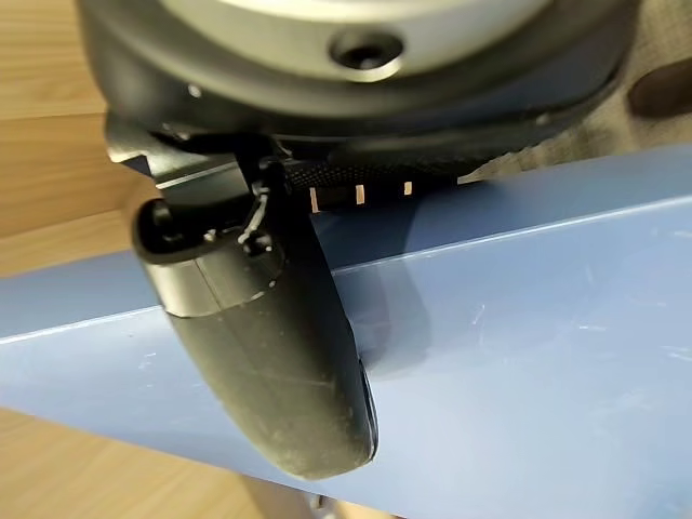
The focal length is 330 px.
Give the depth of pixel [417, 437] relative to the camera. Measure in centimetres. 14.6cm
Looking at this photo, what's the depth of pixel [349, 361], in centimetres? 8.2cm
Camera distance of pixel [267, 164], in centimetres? 6.6cm
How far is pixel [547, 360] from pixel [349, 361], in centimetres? 8.0cm
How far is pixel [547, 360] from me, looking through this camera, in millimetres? 117mm
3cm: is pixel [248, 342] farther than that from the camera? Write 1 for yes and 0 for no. 1
